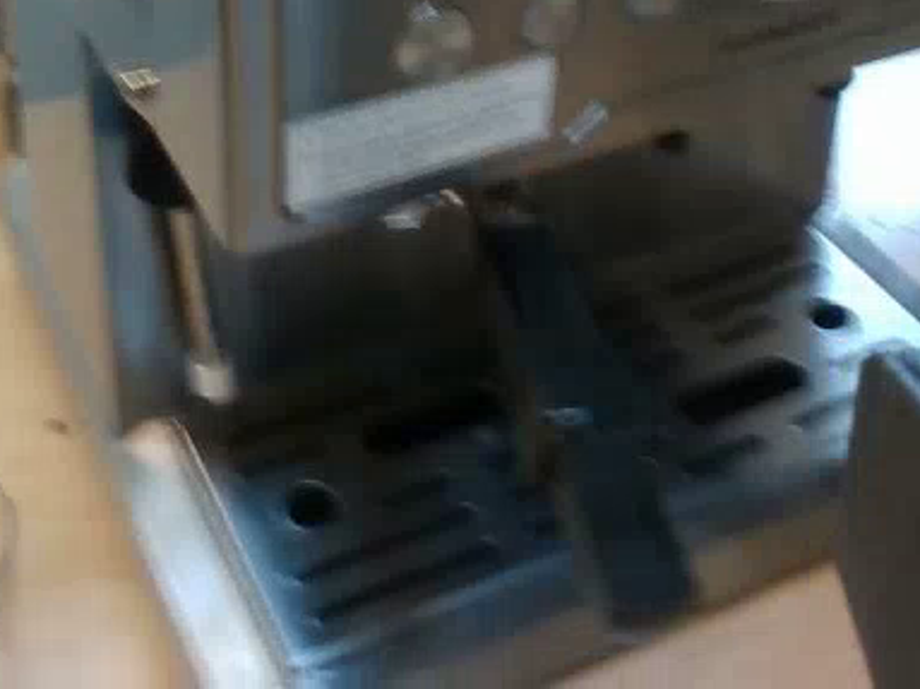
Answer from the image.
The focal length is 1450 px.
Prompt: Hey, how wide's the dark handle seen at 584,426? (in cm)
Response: 3.0 centimetres

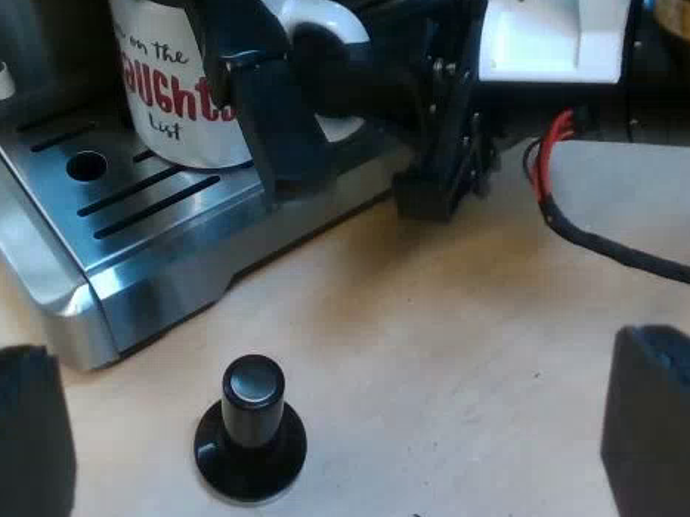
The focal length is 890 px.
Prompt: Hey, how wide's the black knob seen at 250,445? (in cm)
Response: 4.7 centimetres

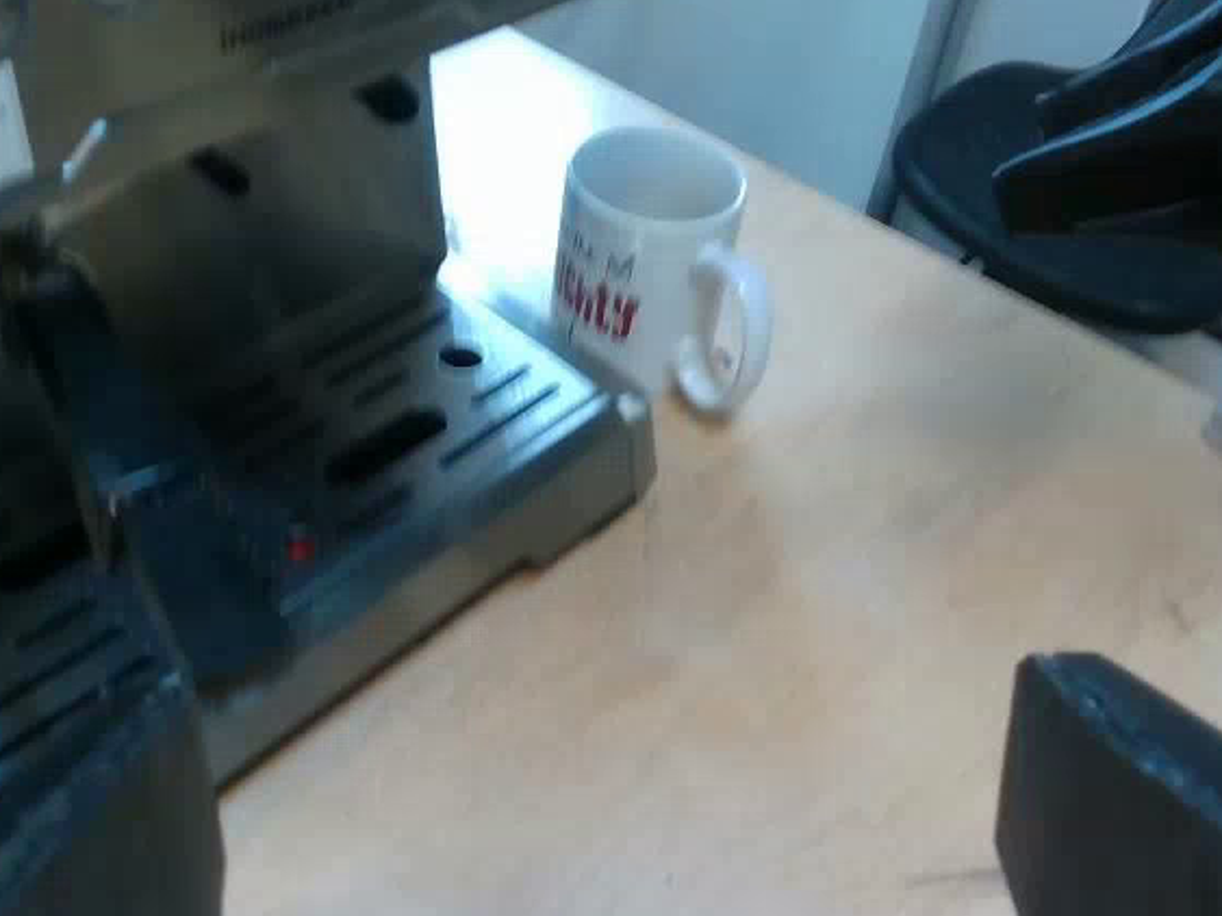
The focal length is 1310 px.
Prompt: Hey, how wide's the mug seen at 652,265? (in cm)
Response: 9.2 centimetres

